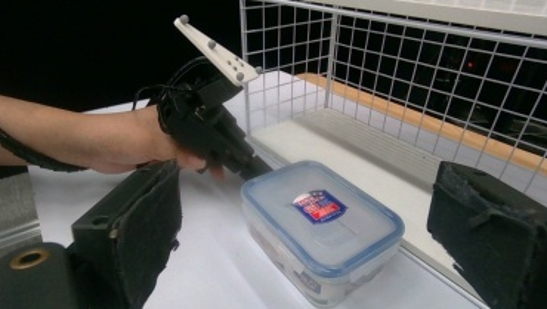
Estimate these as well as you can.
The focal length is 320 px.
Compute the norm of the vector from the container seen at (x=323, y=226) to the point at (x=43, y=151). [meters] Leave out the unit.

0.268

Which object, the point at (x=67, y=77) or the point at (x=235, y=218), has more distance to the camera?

point at (x=67, y=77)

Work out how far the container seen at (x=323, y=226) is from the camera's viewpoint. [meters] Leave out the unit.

0.239

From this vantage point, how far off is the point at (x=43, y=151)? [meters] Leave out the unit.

0.300

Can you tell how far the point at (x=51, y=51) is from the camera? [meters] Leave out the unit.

0.867

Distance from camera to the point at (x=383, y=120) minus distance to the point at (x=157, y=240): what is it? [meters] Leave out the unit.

0.405

